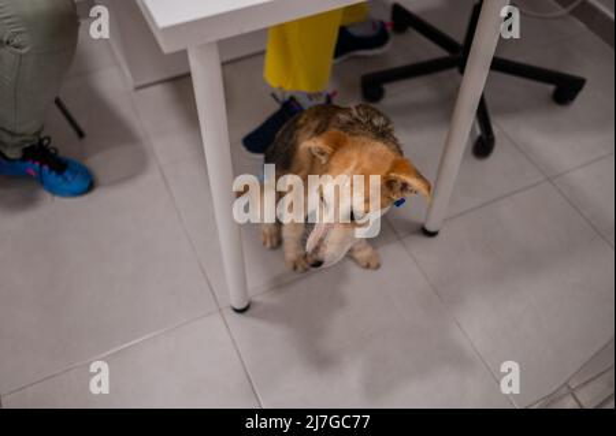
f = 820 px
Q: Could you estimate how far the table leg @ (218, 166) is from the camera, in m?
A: 1.660 metres
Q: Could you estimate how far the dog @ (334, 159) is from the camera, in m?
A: 1.693 metres
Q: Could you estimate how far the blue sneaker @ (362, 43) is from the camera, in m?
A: 2.646 metres
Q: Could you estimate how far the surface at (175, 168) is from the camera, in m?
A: 2.382 metres
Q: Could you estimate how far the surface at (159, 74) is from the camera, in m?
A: 2.569 metres
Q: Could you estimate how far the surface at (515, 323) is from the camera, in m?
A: 2.143 metres
